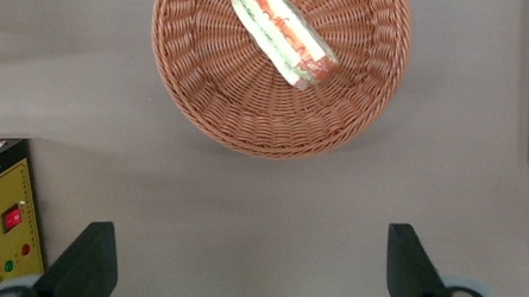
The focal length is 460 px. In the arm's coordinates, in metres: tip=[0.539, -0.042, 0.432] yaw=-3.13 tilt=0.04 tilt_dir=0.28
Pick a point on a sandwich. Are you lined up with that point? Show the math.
Sandwich: at (285, 31)
Where the gripper would land: (287, 82)
Gap right in the picture: about -0.001 m
Gap up in the picture: about 0.049 m
Picture right, in the arm's axes = (cos(yaw), sin(yaw)) = (cos(-3.13), sin(-3.13)) = (-1.000, -0.012)
Picture up, in the arm's axes = (-sin(yaw), cos(yaw)) = (0.012, -1.000)
Move = gap right * picture right + gap up * picture up = -0.001 * (-1.000, -0.012) + 0.049 * (0.012, -1.000) = (0.002, -0.049) m
New position = tip + move = (0.539, -0.042) + (0.002, -0.049) = (0.541, -0.091) m
Distance to move = sqrt(0.002^2 + (-0.049)^2) = 0.049 m
Lined up (within 0.02 m)? 0.049 >= 0.02, so no
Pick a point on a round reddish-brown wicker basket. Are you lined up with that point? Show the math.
Round reddish-brown wicker basket: at (196, 81)
Where the gripper would land: (287, 82)
Gap right in the picture: about -0.115 m
Gap up in the picture: about -0.017 m
Picture right, in the arm's axes = (cos(yaw), sin(yaw)) = (cos(-3.13), sin(-3.13)) = (-1.000, -0.012)
Picture up, in the arm's axes = (-sin(yaw), cos(yaw)) = (0.012, -1.000)
Move = gap right * picture right + gap up * picture up = -0.115 * (-1.000, -0.012) + (-0.017) * (0.012, -1.000) = (0.115, 0.018) m
New position = tip + move = (0.539, -0.042) + (0.115, 0.018) = (0.654, -0.024) m
Distance to move = sqrt(0.115^2 + 0.018^2) = 0.116 m
Lined up (within 0.02 m)? 0.116 >= 0.02, so no
